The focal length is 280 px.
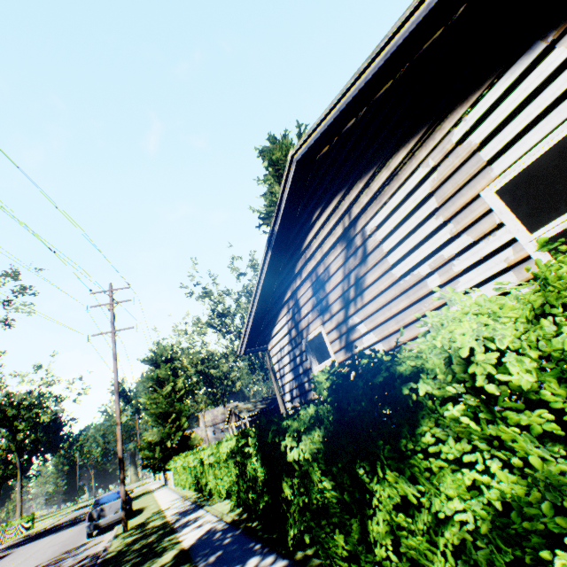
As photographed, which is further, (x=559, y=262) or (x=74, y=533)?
(x=74, y=533)

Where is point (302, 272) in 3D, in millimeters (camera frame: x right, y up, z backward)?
(473, 275, -7047)

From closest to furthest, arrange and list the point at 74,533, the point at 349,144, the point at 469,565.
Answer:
the point at 469,565 < the point at 349,144 < the point at 74,533

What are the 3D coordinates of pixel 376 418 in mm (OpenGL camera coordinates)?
(1260, -1839, -3859)

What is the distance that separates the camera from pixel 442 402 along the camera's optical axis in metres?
2.34

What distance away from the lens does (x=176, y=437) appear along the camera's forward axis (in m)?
31.3

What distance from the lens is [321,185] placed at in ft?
20.1

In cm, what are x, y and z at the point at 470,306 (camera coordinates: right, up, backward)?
(137, -17, -207)

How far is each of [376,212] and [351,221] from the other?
0.62 m

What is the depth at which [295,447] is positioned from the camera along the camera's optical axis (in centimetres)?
370

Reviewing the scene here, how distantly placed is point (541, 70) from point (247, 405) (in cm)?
4720

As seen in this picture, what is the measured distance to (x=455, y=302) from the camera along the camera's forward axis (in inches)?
88.6

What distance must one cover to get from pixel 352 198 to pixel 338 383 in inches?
136

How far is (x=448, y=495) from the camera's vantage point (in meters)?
2.23

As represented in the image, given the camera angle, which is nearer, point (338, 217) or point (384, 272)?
point (384, 272)

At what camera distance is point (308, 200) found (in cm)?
658

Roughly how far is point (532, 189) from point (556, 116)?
3.16 meters

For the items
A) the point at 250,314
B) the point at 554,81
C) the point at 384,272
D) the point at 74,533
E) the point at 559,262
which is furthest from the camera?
the point at 74,533

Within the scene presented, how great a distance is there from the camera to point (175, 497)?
1689 cm

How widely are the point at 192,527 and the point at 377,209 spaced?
402 inches

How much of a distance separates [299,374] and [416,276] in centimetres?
440

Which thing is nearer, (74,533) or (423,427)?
(423,427)

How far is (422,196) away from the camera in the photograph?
13.5 ft
